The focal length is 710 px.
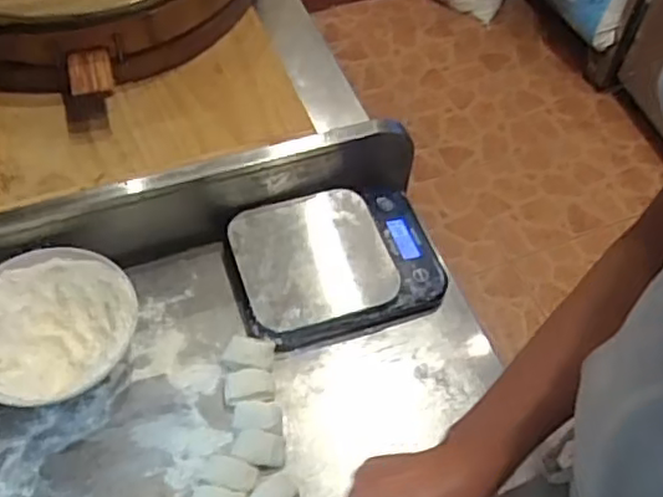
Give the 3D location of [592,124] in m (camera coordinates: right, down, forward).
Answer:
(0.650, -0.307, 1.780)

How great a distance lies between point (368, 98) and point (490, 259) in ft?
1.77

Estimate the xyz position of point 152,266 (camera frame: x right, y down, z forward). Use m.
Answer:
(-0.180, 0.018, 0.716)

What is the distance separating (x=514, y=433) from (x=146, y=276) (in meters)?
0.39

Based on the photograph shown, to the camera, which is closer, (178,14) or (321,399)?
(321,399)

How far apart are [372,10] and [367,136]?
1.47 m

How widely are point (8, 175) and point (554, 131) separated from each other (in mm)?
1379

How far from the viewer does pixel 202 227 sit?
72.7 centimetres

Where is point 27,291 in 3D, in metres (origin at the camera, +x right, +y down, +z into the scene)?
(-0.268, 0.038, 0.629)

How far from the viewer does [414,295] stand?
2.235 ft

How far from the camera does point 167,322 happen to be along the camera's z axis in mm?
668

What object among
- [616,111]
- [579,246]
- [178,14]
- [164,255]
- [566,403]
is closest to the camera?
[566,403]

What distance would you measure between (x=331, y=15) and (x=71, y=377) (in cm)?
164.5

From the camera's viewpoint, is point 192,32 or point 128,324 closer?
point 128,324

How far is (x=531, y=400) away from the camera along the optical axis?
479mm

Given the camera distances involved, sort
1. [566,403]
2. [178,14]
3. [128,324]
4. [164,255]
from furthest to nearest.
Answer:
1. [178,14]
2. [164,255]
3. [128,324]
4. [566,403]

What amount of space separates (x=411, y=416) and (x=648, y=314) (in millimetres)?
343

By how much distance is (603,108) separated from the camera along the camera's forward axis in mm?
1805

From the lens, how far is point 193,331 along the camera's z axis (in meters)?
0.66

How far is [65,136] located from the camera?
31.42 inches

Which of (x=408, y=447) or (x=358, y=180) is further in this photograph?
(x=358, y=180)

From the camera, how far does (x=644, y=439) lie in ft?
1.05

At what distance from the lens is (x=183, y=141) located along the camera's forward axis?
813 millimetres
